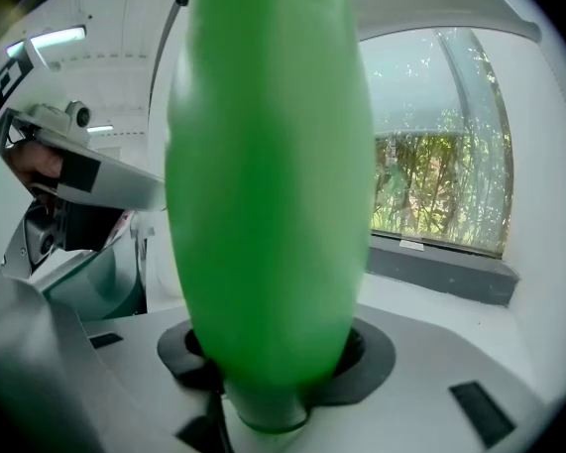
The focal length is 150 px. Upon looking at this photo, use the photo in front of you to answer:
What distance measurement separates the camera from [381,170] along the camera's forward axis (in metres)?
0.307

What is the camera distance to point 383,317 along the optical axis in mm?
151

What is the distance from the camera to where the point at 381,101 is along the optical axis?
9.99 inches

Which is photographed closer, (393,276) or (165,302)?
(165,302)

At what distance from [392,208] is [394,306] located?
0.229 m

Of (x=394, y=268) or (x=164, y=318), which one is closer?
(x=164, y=318)

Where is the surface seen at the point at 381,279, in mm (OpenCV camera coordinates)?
(167, 90, 226)

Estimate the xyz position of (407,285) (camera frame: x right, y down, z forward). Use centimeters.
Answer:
(19.8, 9.5, 19.3)

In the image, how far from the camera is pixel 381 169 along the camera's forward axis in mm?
307

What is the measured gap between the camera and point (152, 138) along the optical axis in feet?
1.311

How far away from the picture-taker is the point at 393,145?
0.275m

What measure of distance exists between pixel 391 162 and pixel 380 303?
29.9 cm

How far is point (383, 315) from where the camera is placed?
0.503ft

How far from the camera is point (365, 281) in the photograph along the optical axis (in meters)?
0.229

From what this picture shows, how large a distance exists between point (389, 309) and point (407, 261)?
86 millimetres

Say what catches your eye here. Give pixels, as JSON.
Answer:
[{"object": "cleaner bottle", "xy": [267, 165]}]
